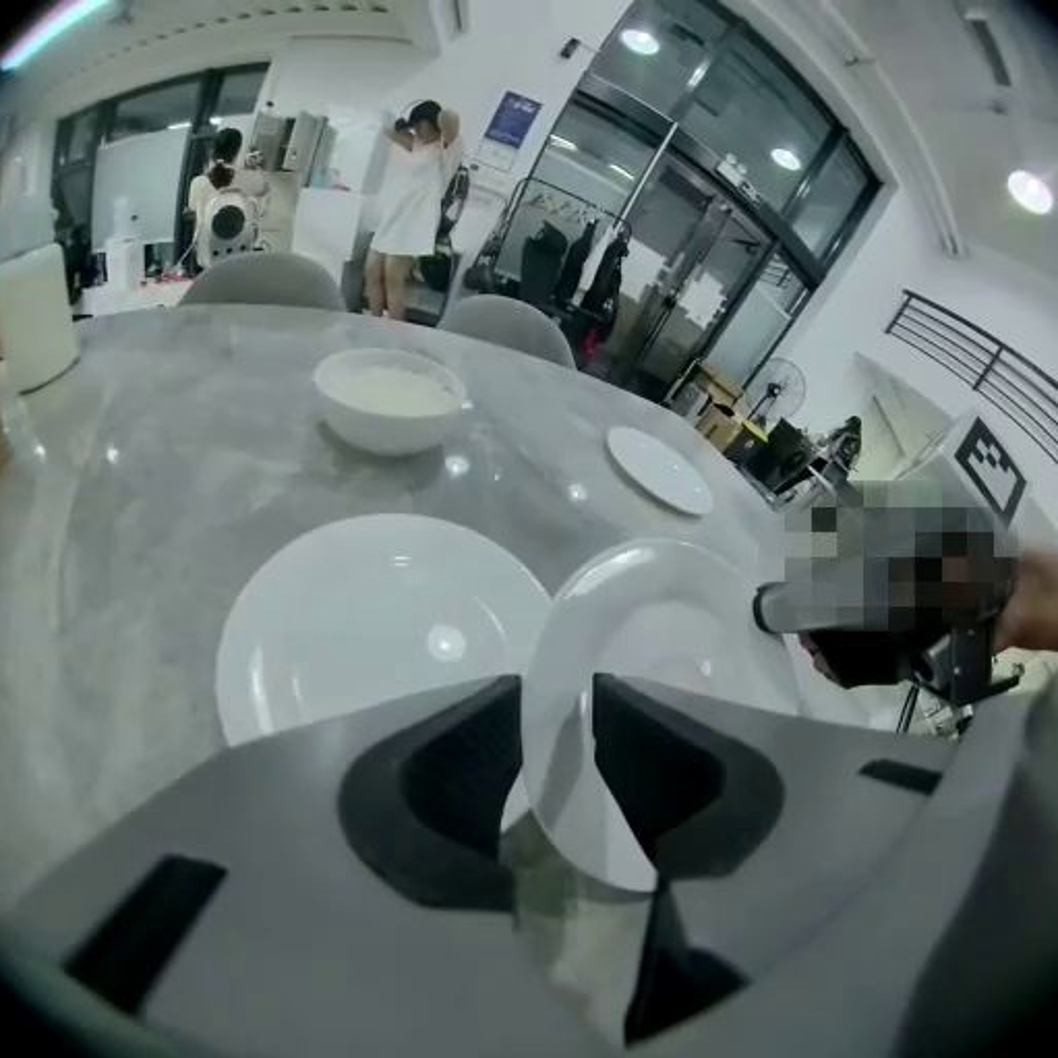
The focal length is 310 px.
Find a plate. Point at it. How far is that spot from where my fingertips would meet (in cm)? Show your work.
Where the fingertips would meet: at (573, 667), depth ≈ 11.0 cm
Plate: at (657, 468), depth ≈ 38.1 cm
Ahead = object depth - fingertip depth = 38.1 - 11.0 = 27.1 cm
Right of the fingertips ≈ 12.5 cm
Down from the fingertips ≈ -12.4 cm
Straight-line distance = √(ahead² + right² + down²) = √(27.1² + 12.5² + (-12.4)²) = 32.3 cm
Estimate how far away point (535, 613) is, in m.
0.160
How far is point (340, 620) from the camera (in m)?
0.118
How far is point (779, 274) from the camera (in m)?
2.684
